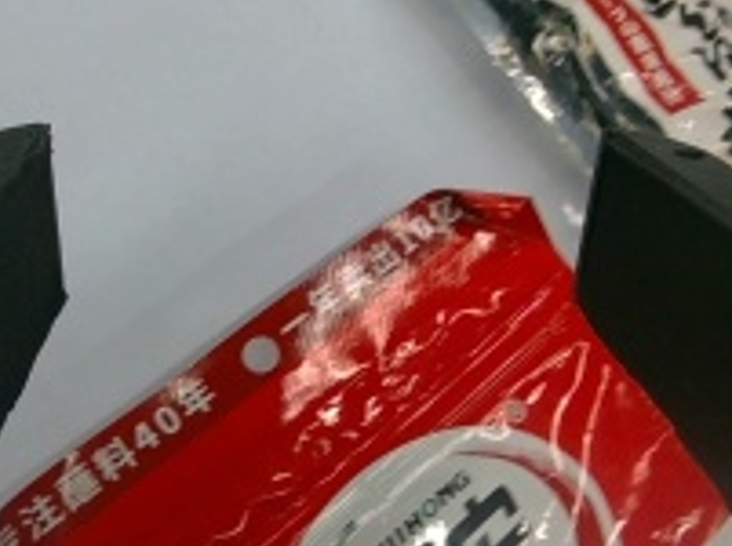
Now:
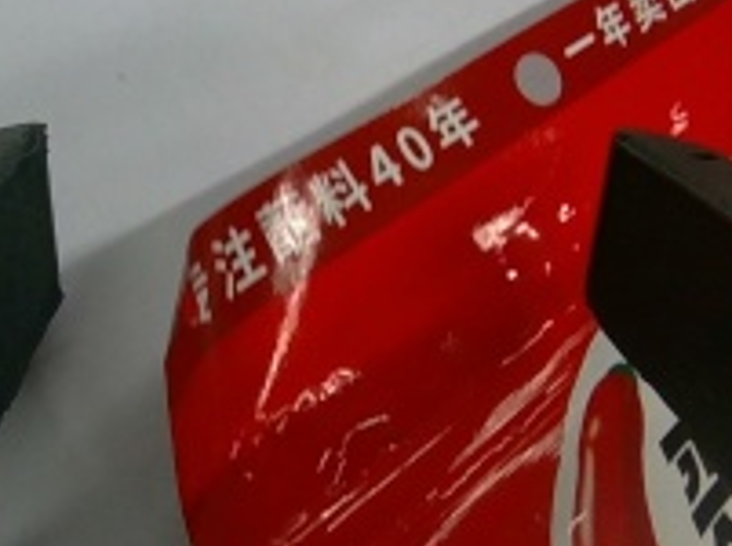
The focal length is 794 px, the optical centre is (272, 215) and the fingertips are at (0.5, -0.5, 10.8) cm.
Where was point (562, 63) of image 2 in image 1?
[280, 339]
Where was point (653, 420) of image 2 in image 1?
out of view
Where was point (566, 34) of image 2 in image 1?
[283, 317]
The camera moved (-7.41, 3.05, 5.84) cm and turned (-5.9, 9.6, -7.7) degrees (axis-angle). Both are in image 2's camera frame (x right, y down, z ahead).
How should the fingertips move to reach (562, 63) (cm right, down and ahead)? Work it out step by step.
In image 1: (280, 339)
Lens distortion: small
Without the rotation = (280, 339) rotated by (5.9, -9.6, 7.7) degrees = (135, 248)
Disparity in x = 135 - 562 = -427 px
Pixels from centre = 135 - 272 = -137 px
Depth = (focal length × move right - pixels from centre × move ahead) / disparity = (794 × (-7.41) - (-137) × 5.84) / (-427) = (-5883.54 - (-800.08)) / (-427) = -5083.46 / (-427) = 11.9 cm
Right of the camera = (x - centre x) × depth / focal length = (562 - 272) × 11.9 / 794 = 4.3 cm
Down from the camera = (y - centre y) × depth / focal length = (63 - 215) × 11.9 / 794 = -2.3 cm
Offset = (right, down, depth) - fingertips = (4.3, -2.3, 11.9) - (0.5, -0.5, 10.8) = (3.8, -1.8, 1.1) cm
If I closed now, would that point be between the fingertips? no
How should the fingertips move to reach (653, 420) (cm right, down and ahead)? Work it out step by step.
In image 1: out of view, so can't triangulate
Estimated depth ≈ 11.3 cm
Right of the camera = (x - centre x) × depth / focal length = (653 - 272) × 11.3 / 794 = 5.4 cm
Down from the camera = (y - centre y) × depth / focal length = (420 - 215) × 11.3 / 794 = 2.9 cm
Offset = (right, down, depth) - fingertips = (5.4, 2.9, 11.3) - (0.5, -0.5, 10.8) = (4.9, 3.4, 0.5) cm
If I closed now, would that point be between the fingertips? no
